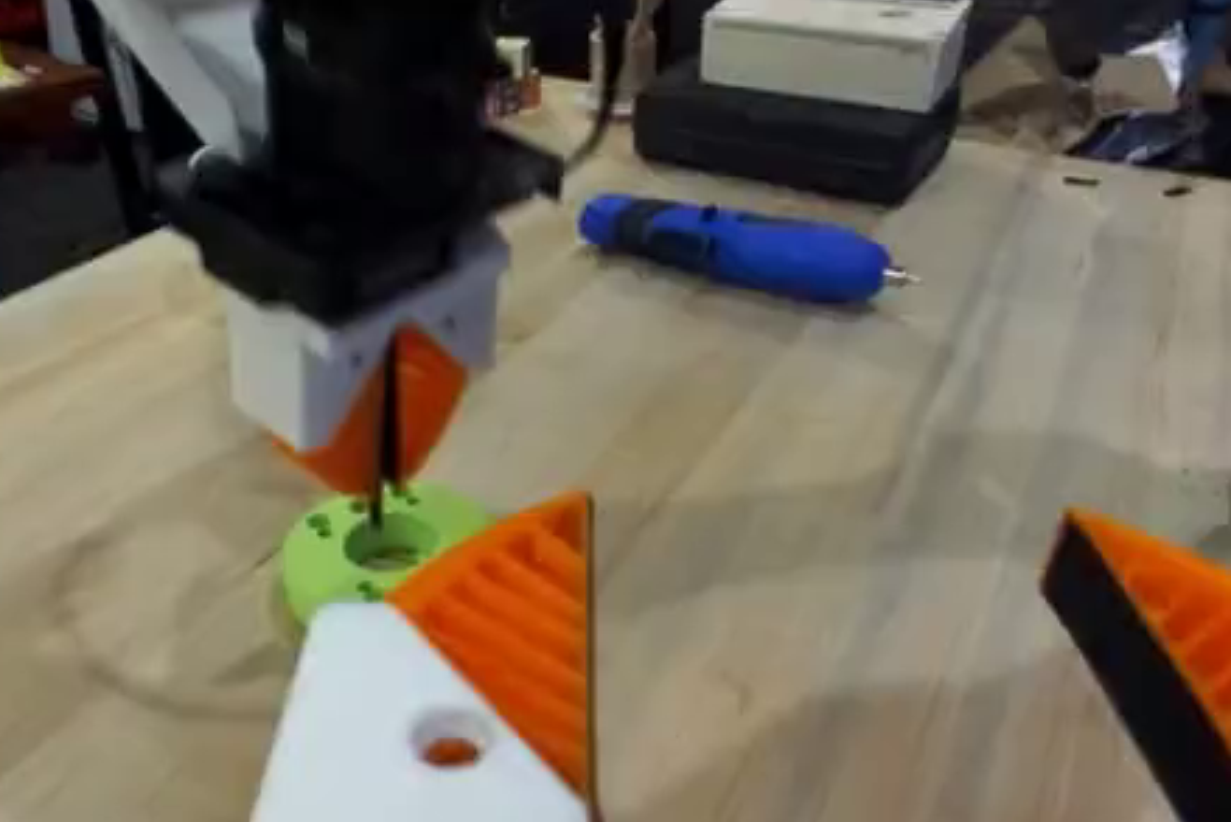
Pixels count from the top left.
the blue screwdriver size along longest axis: 226 millimetres
estimated width of the blue screwdriver: 43 millimetres
